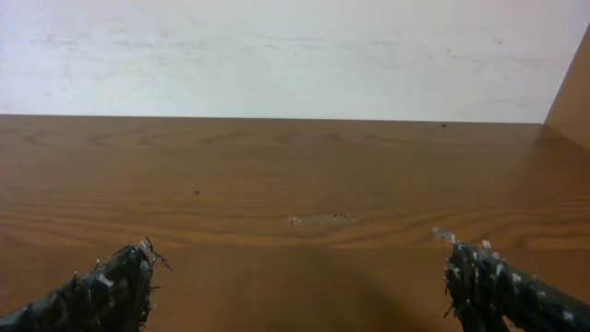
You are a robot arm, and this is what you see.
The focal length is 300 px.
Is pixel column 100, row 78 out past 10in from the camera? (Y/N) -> Y
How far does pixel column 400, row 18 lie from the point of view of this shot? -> 52.5cm
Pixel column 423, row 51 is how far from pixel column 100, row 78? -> 61.6cm
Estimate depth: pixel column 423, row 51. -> 55.2cm
